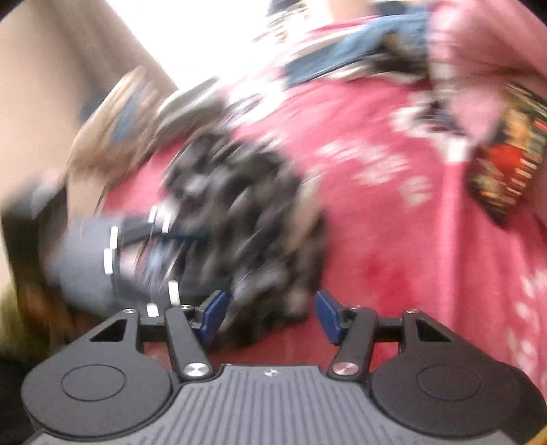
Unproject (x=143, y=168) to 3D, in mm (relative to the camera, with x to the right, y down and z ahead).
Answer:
(-344, -178, 607)

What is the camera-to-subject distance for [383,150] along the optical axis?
12.57 inches

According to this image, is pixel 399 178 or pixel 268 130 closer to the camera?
pixel 399 178

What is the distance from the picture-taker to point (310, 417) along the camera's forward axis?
4.0 centimetres

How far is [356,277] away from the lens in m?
0.26

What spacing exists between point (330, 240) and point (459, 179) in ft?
0.62

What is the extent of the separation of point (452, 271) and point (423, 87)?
35.9cm

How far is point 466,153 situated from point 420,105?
0.13 metres

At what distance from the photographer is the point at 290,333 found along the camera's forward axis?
254mm

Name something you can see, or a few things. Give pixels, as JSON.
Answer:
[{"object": "shirt", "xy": [245, 219]}, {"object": "quilt", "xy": [479, 51]}]

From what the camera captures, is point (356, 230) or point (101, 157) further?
point (101, 157)

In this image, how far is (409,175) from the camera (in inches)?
11.21

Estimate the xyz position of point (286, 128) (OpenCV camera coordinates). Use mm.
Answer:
(29, -190, 427)

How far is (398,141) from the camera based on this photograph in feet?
1.04

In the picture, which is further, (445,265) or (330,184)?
(330,184)

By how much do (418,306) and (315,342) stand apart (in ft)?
0.37

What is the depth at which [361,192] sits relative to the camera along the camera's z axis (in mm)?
302

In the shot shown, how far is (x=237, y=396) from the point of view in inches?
1.82
